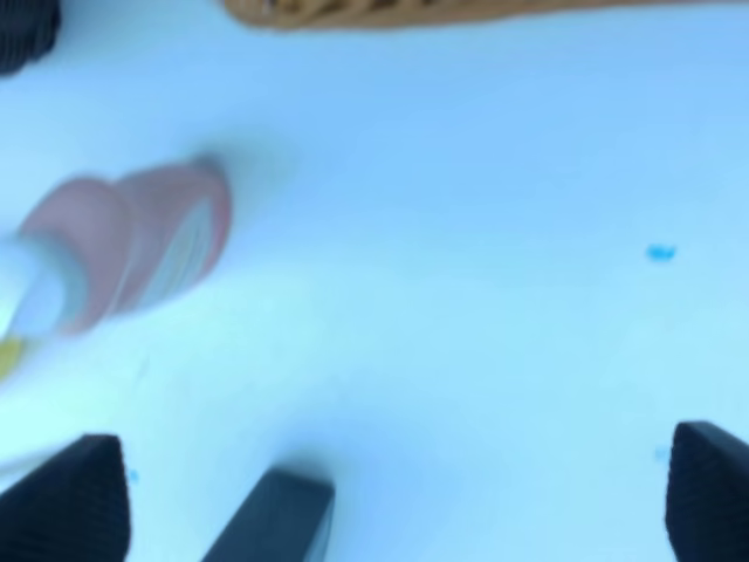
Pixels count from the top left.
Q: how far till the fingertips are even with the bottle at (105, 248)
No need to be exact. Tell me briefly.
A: Close to 9 centimeters.
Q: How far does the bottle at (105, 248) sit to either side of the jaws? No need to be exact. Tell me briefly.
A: Something like 8 centimeters left.
